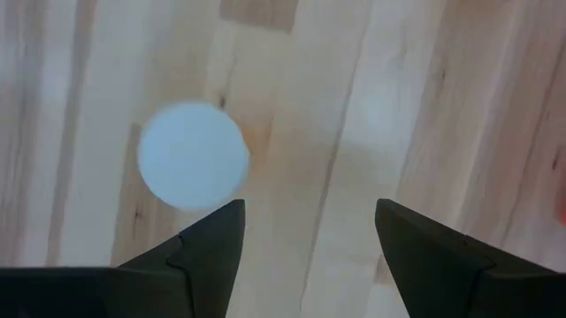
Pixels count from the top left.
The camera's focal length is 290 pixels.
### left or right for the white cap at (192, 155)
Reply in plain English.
The white cap at (192, 155) is positioned to the gripper's left.

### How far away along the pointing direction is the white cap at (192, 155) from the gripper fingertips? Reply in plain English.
Counting only the direction the gripper points, the white cap at (192, 155) is ahead of the jaw tips by 15 mm.

